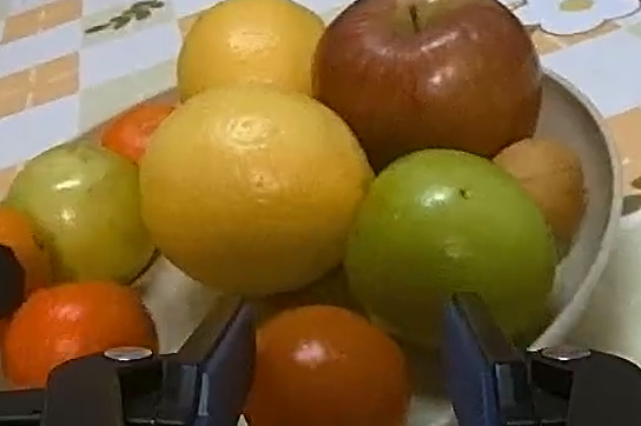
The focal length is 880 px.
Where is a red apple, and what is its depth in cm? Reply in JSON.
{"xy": [428, 70], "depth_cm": 22.7}
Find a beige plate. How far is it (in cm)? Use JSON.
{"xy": [593, 164], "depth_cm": 22.4}
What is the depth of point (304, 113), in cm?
21.8
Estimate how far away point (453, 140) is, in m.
0.227
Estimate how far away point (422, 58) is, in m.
0.228
